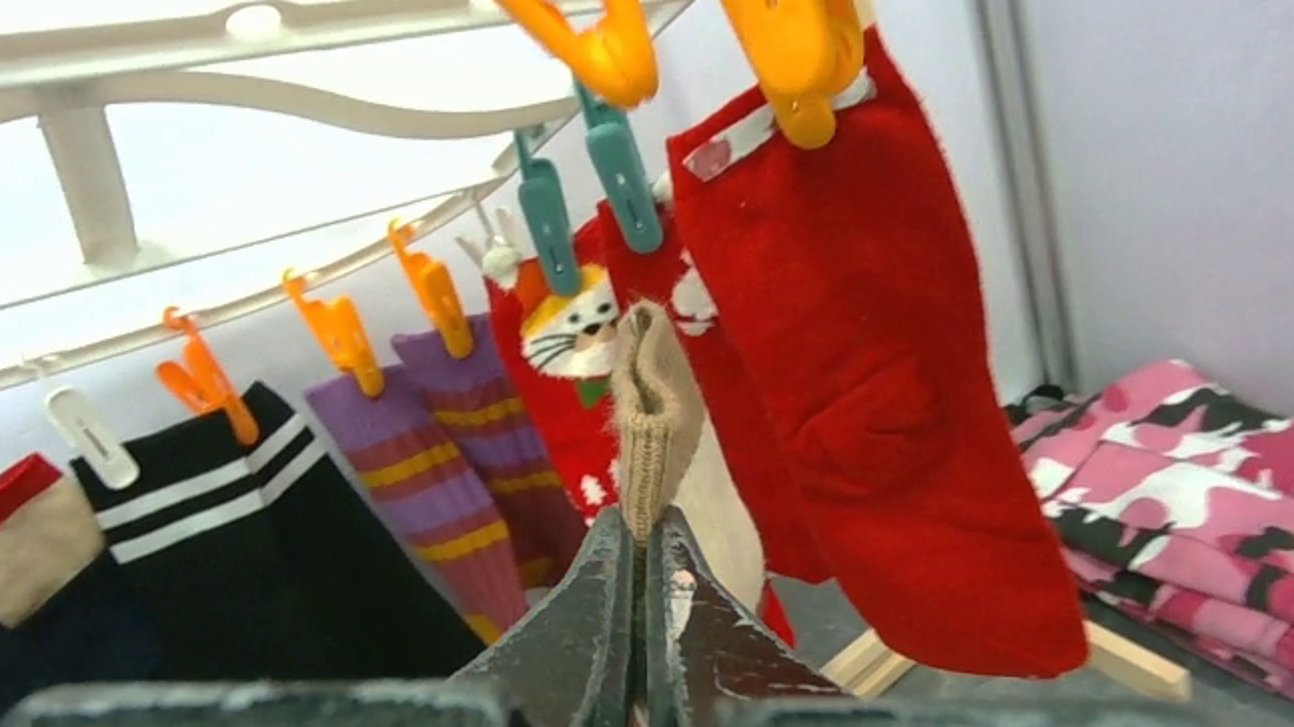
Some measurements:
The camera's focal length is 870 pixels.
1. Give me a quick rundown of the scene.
Socks in red, purple, black and other colors hang from a white rack on orange, teal and white clips. The gripper in front has a beige knit item pinched between its jaws. Folded pink camo fabric sits off to the right.
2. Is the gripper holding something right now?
Yes, a beige knit item.
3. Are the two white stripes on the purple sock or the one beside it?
Neither purple sock; the white stripes are on the black one.
4. Would the red socks near (x=876, y=377) go between two walls 4 centimeters apart? Return a boolean.
false
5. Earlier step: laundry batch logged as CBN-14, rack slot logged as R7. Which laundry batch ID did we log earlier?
The laundry batch was logged as CBN-14.
